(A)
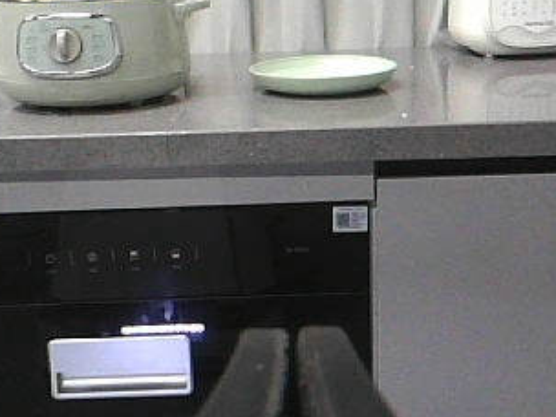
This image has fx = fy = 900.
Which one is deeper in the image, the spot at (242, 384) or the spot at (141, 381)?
the spot at (141, 381)
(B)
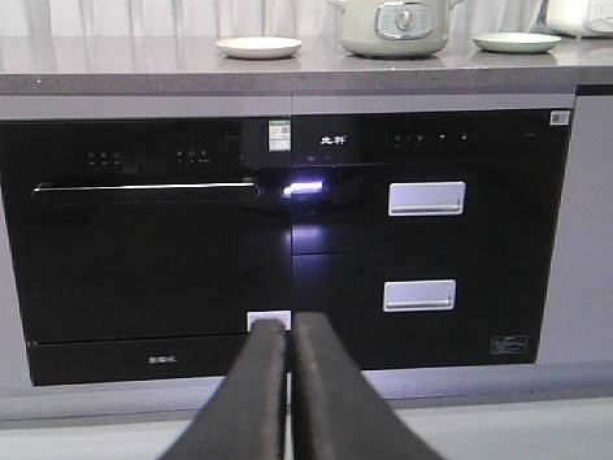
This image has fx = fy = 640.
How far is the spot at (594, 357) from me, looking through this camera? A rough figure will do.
63 inches, roughly.
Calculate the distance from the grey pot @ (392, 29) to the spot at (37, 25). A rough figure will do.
It's about 41 inches.
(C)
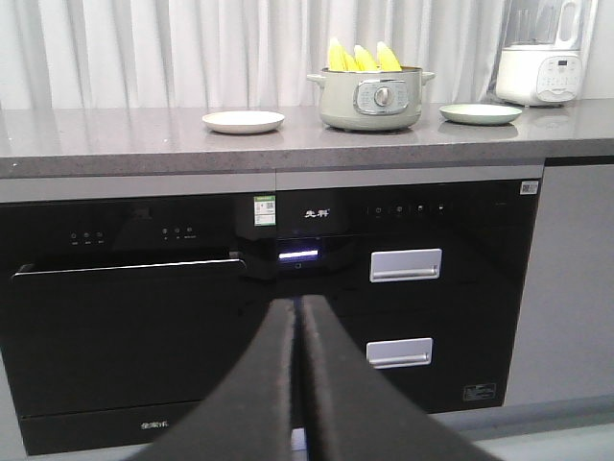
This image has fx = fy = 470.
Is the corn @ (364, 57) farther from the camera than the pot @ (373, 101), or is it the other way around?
Probably the corn.
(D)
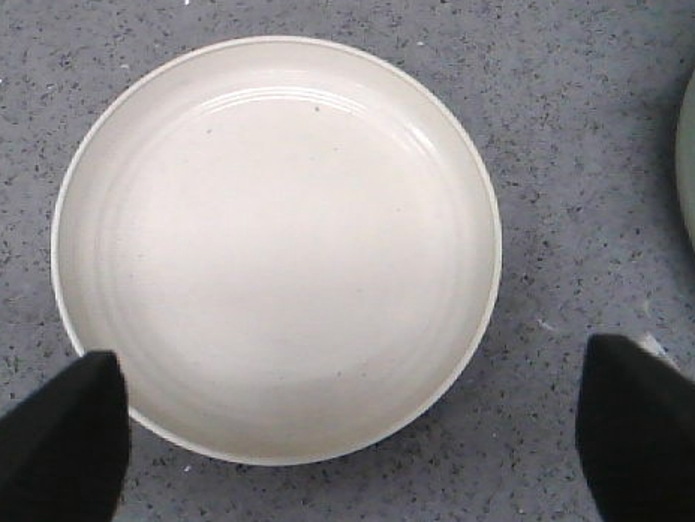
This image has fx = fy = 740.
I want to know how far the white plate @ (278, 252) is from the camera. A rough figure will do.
About 14 inches.
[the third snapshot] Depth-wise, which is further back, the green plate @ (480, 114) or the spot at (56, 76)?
The spot at (56, 76) is farther.
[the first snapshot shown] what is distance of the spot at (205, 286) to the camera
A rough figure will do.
Estimated at 41 inches.
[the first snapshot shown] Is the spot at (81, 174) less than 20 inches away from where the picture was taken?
Nope.
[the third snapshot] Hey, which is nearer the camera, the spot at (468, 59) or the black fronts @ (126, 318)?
The black fronts @ (126, 318), it seems.
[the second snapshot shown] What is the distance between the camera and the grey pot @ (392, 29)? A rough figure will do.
Roughly 52 inches.
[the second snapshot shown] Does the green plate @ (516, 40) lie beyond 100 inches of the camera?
Nope.
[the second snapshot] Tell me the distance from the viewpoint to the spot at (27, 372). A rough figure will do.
57 inches.
